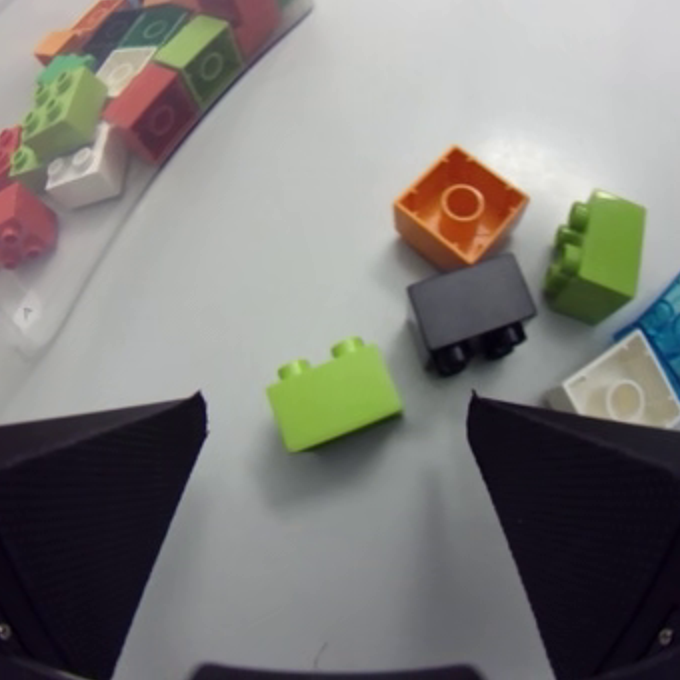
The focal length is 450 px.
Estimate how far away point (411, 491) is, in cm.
12.9
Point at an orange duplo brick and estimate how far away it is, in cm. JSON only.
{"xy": [459, 211], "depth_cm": 14.5}
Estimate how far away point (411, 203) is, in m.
0.140
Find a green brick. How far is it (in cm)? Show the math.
Position in the image: (335, 397)
Edge pixels: (274, 415), (386, 371)
Size in pixels = sqrt((386 - 274)^2 + (415 - 371)^2) = 120 px
True size ≈ 3.1 cm
Distance from the camera = focal length * true size / size in pixels = 450 * 3.1 / 120 = 11.6 cm
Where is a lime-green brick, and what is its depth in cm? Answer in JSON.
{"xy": [201, 53], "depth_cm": 16.5}
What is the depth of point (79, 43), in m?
0.113
